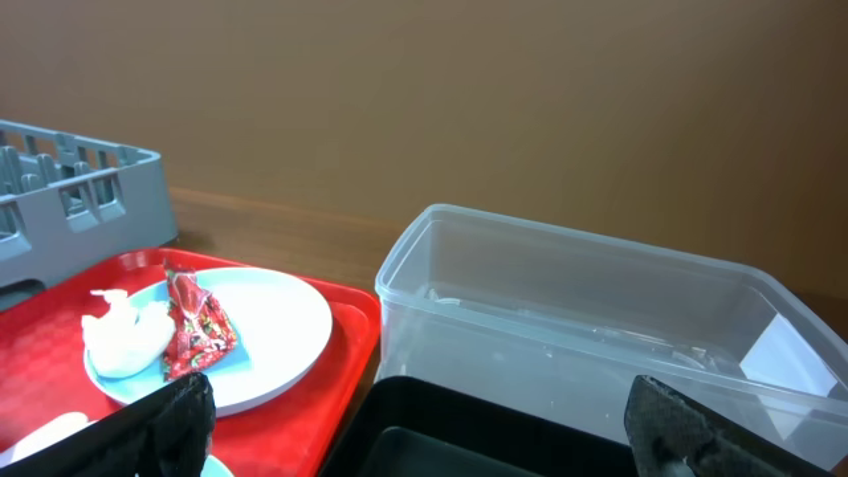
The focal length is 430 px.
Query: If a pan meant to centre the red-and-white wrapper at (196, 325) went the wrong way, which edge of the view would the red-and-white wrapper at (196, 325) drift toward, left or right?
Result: Left.
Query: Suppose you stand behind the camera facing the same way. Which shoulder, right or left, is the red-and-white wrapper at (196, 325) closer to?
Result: Left.
